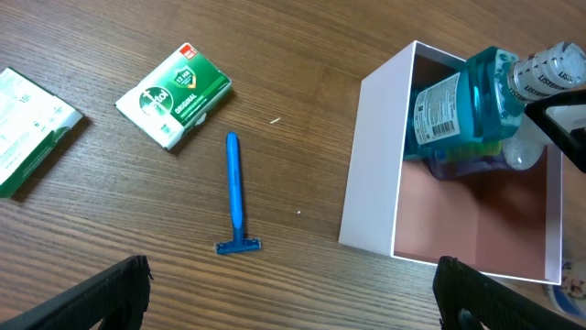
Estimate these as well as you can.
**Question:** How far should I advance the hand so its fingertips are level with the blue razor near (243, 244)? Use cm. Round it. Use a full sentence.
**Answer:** Looking down the gripper's axis, the fingertips are behind the blue razor near (243, 244) by 15cm.

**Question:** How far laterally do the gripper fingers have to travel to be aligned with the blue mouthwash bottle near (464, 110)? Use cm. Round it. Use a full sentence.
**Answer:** The lateral shift required before the jaws line up with the blue mouthwash bottle near (464, 110) is 15cm to the right.

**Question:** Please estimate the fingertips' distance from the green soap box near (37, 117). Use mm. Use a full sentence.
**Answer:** Measured at the fingertips, my distance to the green soap box near (37, 117) is 248mm.

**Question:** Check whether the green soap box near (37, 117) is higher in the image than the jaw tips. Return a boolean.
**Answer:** True.

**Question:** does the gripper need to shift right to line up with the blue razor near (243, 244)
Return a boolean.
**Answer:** False

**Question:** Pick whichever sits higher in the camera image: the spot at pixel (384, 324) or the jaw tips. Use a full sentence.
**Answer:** In the camera image, the jaw tips appear higher than the spot at pixel (384, 324).

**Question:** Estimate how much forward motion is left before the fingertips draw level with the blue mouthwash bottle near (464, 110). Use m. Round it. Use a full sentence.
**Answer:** Projected onto the approach axis, the distance from the fingertips to the blue mouthwash bottle near (464, 110) comes to 0.18m.

